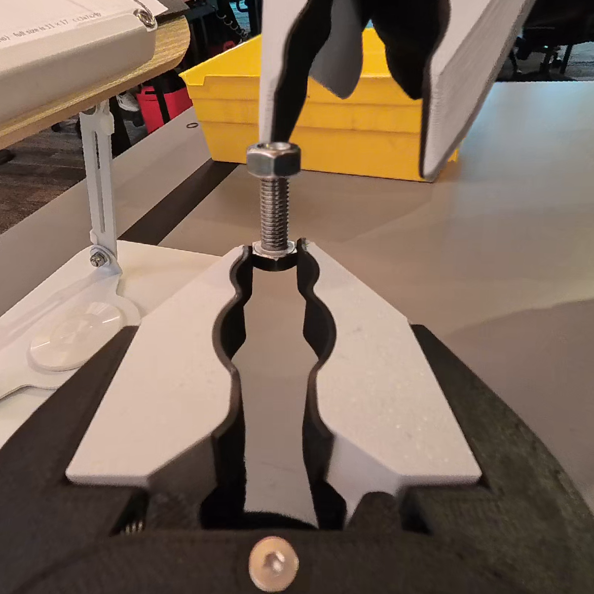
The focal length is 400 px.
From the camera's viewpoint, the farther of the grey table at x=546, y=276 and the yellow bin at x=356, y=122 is the yellow bin.
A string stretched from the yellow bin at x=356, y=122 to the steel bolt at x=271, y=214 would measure thirty centimetres.
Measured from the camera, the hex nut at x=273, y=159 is twelve centimetres away.
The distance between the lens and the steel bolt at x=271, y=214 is thirteen centimetres.
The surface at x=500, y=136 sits forty-seven centimetres from the camera.
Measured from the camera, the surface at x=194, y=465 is seven centimetres away.
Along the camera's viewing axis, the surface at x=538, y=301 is twenty-eight centimetres out.
